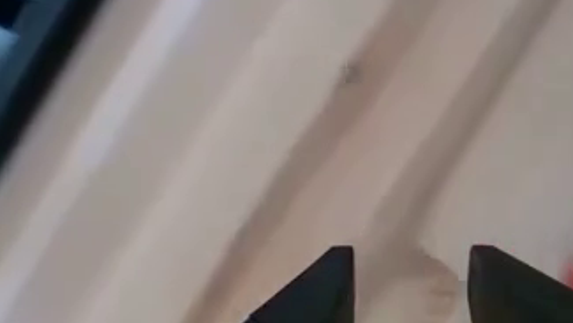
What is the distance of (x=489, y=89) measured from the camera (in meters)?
0.20

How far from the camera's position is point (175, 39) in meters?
0.28

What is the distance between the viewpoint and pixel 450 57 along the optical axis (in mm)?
207

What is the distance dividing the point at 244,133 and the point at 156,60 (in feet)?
0.21

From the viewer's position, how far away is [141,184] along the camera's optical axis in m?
0.27

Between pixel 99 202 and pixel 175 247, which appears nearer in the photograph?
pixel 175 247

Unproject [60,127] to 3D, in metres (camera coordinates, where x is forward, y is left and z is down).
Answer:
(0.302, 0.112, -0.017)

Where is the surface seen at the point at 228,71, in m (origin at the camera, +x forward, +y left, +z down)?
(0.257, 0.025, -0.039)

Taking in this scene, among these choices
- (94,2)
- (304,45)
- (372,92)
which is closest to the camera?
(372,92)

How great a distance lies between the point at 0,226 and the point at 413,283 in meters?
0.22

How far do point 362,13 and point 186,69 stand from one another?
88mm

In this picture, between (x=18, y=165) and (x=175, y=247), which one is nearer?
(x=175, y=247)

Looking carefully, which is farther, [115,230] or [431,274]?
[115,230]

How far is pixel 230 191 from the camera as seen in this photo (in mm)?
243

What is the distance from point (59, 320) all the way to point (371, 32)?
0.19 m

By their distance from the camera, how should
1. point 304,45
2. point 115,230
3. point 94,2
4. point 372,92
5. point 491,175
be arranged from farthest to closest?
1. point 94,2
2. point 115,230
3. point 304,45
4. point 372,92
5. point 491,175

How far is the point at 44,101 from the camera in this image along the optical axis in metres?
0.31

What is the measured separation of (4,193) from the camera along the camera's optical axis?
312 mm

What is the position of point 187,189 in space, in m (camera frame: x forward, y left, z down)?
(0.254, 0.042, 0.012)

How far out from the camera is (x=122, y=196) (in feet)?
0.89

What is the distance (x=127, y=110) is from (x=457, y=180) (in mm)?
163

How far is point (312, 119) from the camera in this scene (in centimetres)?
23.0

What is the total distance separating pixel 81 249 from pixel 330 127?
5.32 inches
